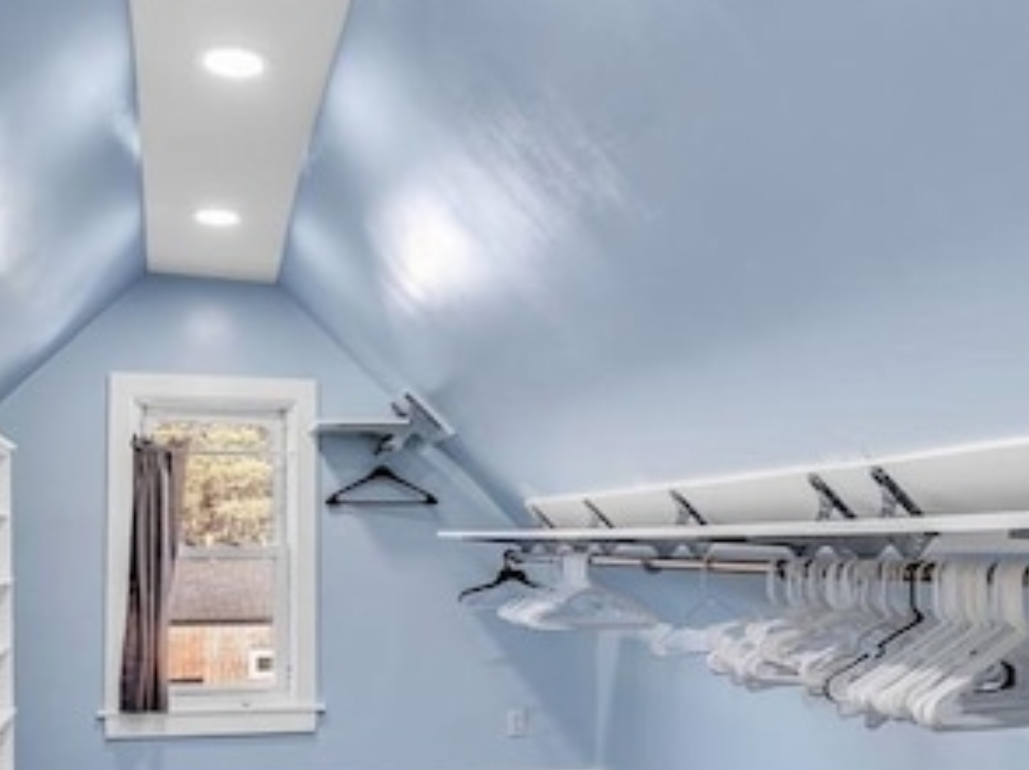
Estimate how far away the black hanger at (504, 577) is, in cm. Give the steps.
Opposite edges: (456, 599), (539, 583)
Physical size ≈ 38.7 cm
Apparent size = √((539 - 456)² + (599 - 583)²) = 85 px
Focal length ≈ 1090 px
Distance = focal length × physical size / apparent size = 1090 × 38.7 / 85 = 496.3 cm
